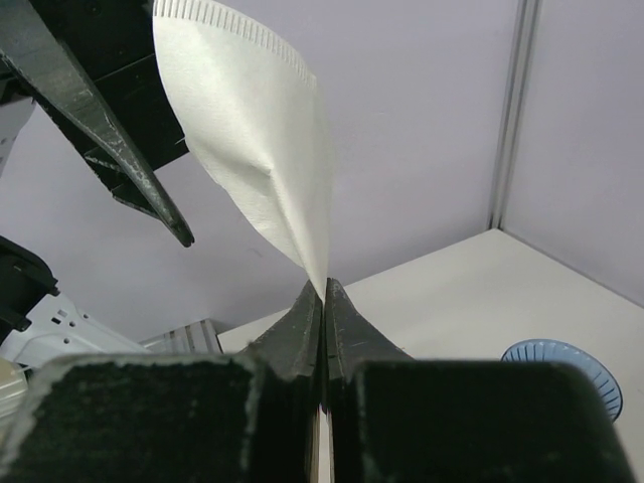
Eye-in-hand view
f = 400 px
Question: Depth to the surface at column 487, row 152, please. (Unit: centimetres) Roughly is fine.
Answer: approx. 90 cm

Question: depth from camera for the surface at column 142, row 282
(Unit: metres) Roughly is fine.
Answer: approx. 0.69 m

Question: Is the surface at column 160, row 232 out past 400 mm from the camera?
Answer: yes

